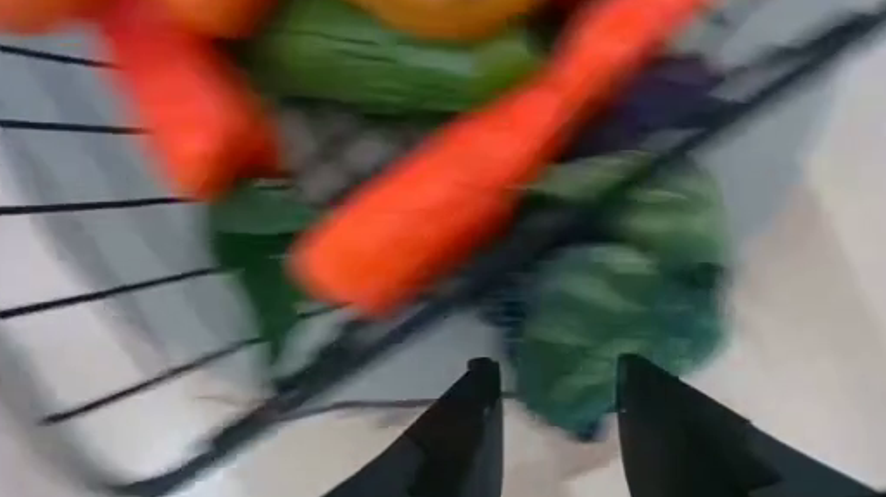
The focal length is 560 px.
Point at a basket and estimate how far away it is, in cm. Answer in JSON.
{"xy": [94, 304], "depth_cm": 26.1}
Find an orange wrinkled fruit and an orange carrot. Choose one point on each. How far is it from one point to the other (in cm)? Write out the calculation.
Orange wrinkled fruit: pixel (21, 9), depth ≈ 15.8 cm
Orange carrot: pixel (194, 99), depth ≈ 17.2 cm
Gap across the image ≈ 4.7 cm
Depth gap = 17.2 − 15.8 = 1.4 cm
Straight-line distance = √(gap across the image² + depth gap²) = √(4.7² + 1.4²) = 4.9 cm
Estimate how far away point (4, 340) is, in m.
0.271
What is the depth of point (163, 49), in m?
0.172
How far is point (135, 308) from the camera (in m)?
0.256
